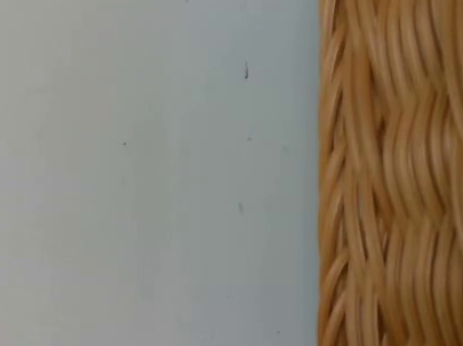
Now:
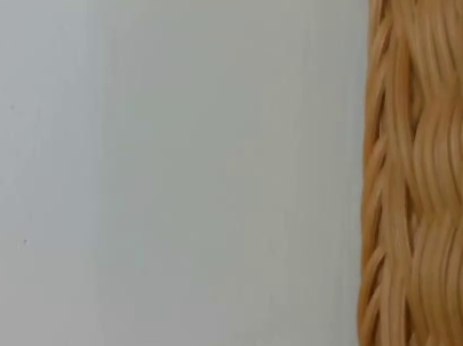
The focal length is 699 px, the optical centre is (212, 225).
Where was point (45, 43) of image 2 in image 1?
out of view
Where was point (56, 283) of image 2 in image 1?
out of view
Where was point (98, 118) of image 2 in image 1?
out of view
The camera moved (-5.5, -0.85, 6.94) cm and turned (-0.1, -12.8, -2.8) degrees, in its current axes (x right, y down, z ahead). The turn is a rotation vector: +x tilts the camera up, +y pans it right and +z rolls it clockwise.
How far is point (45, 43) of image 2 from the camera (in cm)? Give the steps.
Same point in image 1: out of view, so can't triangulate
Depth ≈ 15.9 cm
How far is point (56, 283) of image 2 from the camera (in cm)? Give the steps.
Same point in image 1: out of view, so can't triangulate
Depth ≈ 15.8 cm
